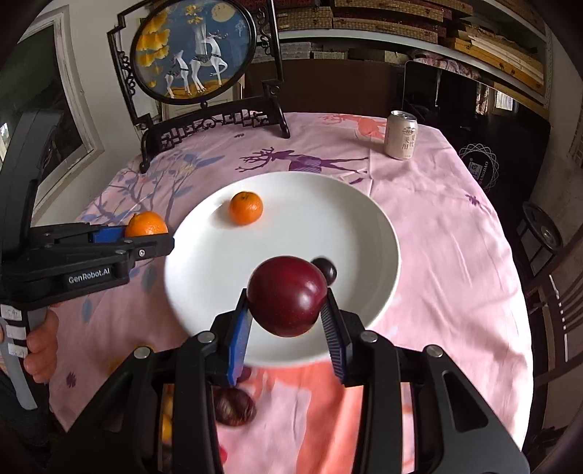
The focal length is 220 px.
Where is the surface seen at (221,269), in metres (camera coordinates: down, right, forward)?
(0.036, -0.076, 0.248)

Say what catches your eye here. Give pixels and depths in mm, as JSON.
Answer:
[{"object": "dark red plum", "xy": [288, 301], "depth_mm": 101}, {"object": "can", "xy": [402, 136], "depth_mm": 351}]

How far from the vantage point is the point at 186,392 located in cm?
4.9

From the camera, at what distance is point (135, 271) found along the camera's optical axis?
10.28 inches

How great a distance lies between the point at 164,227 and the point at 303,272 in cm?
13.4

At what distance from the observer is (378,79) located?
81.5cm

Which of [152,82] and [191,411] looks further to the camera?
[152,82]

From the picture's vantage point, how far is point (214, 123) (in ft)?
1.631

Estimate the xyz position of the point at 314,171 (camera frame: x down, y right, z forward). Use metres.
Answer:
(-0.112, 0.044, 0.365)

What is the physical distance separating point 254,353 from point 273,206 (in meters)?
0.195

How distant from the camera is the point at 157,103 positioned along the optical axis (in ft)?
3.897

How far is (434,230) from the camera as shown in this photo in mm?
258

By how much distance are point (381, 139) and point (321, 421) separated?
1.725 ft

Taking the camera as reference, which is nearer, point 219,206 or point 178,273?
point 178,273

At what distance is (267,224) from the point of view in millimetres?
287

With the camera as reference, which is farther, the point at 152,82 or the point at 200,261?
the point at 152,82

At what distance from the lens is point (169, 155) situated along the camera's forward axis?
0.495m

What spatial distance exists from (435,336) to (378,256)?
4.16 inches
